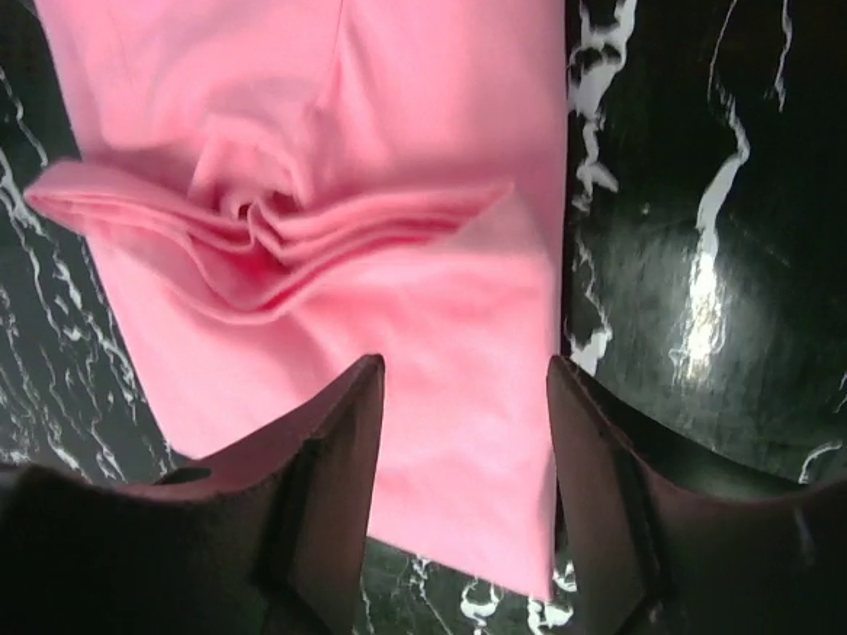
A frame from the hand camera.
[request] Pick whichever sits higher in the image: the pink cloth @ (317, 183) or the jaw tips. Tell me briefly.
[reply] The pink cloth @ (317, 183) is higher in the image.
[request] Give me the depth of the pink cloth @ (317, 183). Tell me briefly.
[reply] The depth is 19.9 cm.
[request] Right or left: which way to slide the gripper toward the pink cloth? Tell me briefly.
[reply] Going by the photo, left.
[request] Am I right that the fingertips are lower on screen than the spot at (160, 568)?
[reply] No.
